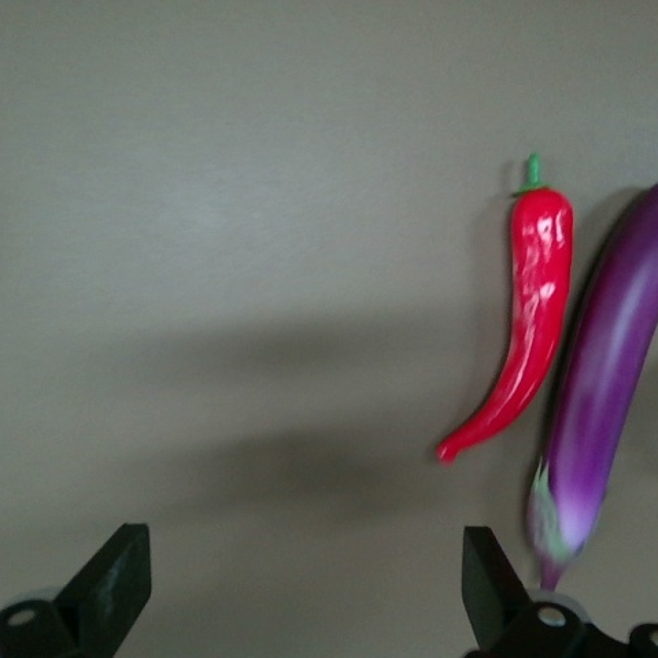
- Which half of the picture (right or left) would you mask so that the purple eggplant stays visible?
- left
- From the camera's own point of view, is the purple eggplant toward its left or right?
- right
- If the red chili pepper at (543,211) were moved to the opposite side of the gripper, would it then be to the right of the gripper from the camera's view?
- no
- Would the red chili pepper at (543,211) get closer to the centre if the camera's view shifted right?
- yes
